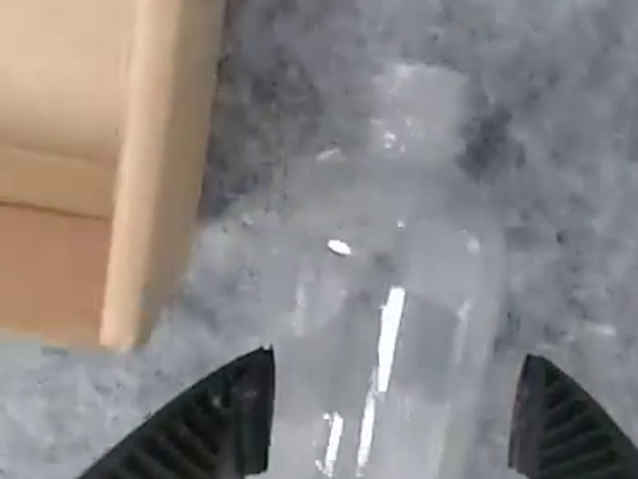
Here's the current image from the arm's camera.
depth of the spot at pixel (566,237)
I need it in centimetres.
15.1 cm
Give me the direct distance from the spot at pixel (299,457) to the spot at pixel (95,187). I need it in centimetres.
7.1 cm
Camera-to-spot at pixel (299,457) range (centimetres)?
16.9 cm
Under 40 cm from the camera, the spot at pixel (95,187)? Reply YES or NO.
YES
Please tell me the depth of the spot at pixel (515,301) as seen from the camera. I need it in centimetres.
15.6 cm
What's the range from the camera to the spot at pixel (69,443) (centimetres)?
16.9 cm
